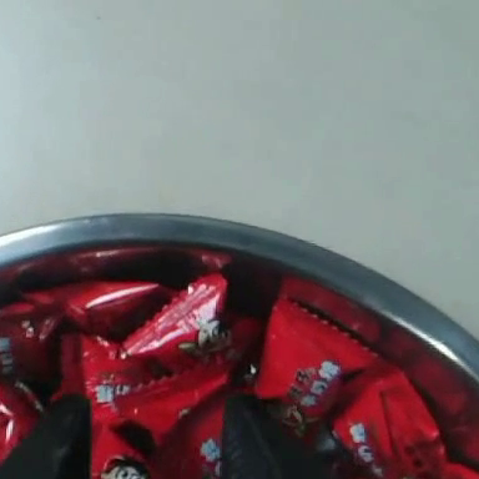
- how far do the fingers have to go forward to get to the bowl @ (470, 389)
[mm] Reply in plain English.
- The approach-axis offset between the TCP and the bowl @ (470, 389) is 22 mm.
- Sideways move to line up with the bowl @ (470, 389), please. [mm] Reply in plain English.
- Lining my fingers up with the bowl @ (470, 389) takes a sideways move of 72 mm right.
